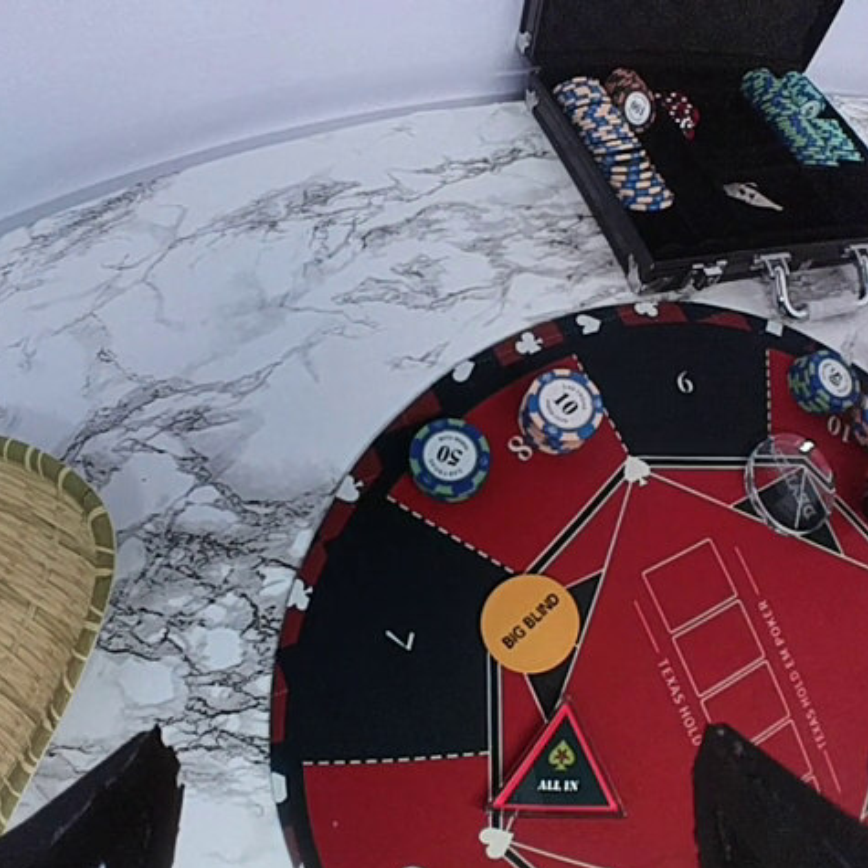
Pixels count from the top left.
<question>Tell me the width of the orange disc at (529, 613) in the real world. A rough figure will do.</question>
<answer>Best guess: 0.05 m.</answer>
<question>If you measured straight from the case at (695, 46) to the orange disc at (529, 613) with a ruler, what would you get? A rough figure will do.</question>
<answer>approx 0.47 m</answer>
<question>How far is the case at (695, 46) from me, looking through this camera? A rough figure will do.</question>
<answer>Approximately 0.41 m.</answer>
